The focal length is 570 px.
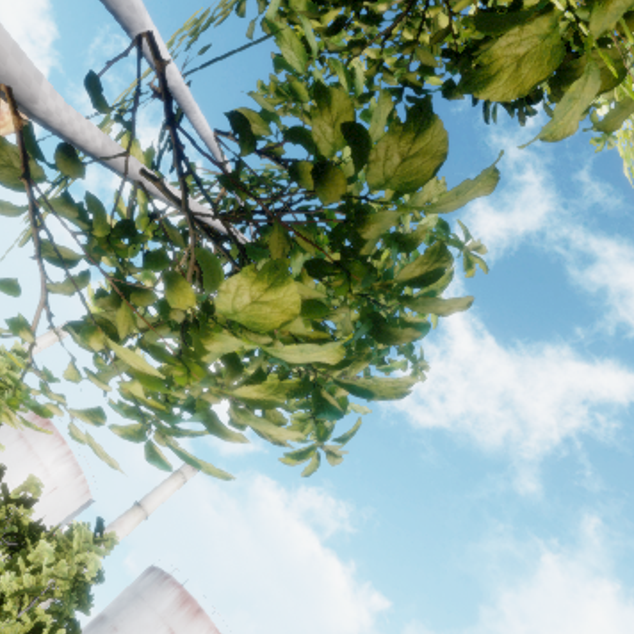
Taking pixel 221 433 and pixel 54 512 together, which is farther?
pixel 54 512

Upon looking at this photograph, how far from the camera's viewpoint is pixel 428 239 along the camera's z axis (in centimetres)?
321

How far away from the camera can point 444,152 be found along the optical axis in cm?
165

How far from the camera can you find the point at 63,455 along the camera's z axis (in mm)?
54280

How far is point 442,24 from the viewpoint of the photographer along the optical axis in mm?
3825

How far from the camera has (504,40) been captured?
57.2 inches

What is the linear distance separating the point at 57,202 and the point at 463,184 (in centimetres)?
134

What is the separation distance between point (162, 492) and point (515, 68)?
58.2 metres

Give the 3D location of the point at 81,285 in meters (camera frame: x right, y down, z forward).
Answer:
(-0.90, -0.13, 2.09)

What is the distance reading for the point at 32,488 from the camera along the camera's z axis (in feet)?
88.3

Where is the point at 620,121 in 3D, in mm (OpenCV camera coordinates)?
(1153, -766, 2229)

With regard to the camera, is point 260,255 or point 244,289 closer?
point 244,289

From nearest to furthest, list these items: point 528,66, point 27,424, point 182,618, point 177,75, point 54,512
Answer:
point 528,66
point 177,75
point 27,424
point 182,618
point 54,512

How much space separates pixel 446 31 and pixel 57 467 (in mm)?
58573

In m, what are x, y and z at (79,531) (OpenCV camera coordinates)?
(-10.03, 8.76, 24.12)

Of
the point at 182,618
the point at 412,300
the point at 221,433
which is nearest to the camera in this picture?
the point at 412,300

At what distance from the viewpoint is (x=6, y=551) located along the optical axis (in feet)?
88.3

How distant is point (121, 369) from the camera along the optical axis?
7.62 ft

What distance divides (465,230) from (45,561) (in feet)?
79.2

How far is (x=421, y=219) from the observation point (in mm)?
3264

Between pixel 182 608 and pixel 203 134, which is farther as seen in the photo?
pixel 182 608

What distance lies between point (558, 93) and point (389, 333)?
11.2 feet

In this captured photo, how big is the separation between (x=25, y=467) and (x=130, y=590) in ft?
47.3
